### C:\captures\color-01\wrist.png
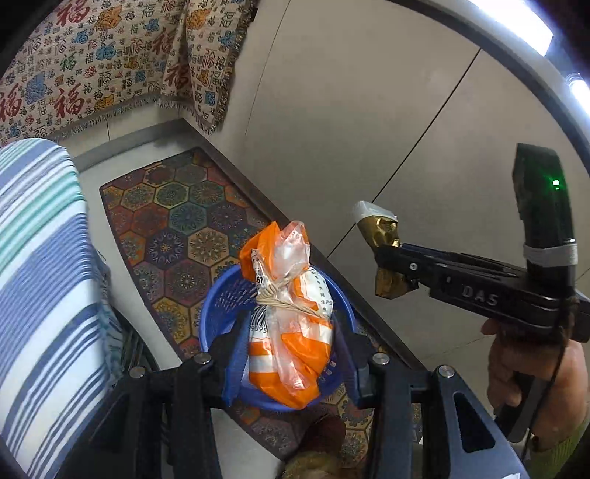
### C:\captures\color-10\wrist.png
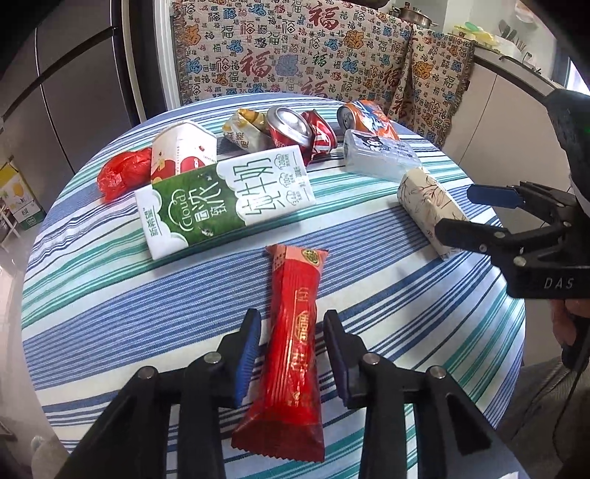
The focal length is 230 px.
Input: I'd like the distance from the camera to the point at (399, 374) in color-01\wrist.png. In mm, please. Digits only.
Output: 63
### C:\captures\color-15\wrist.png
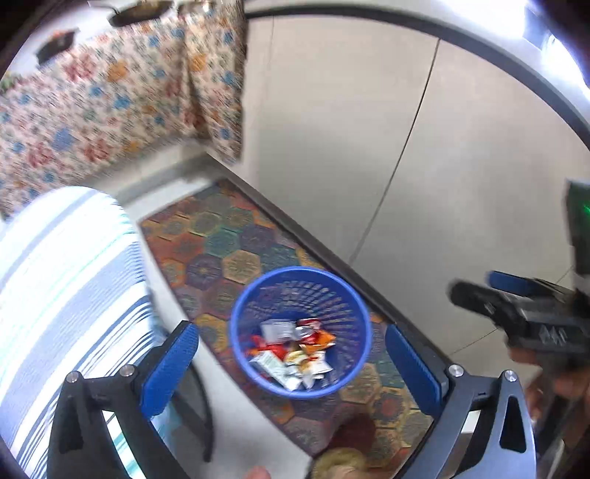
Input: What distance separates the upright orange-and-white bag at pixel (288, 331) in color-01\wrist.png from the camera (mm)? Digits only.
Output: 99
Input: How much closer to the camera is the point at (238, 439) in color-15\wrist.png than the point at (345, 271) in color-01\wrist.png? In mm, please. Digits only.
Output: 234
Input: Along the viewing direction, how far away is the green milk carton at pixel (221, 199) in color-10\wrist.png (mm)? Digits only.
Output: 133
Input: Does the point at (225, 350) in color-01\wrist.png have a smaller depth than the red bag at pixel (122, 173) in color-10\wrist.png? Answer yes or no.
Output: yes
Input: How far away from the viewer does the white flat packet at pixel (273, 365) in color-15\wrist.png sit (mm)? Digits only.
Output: 446
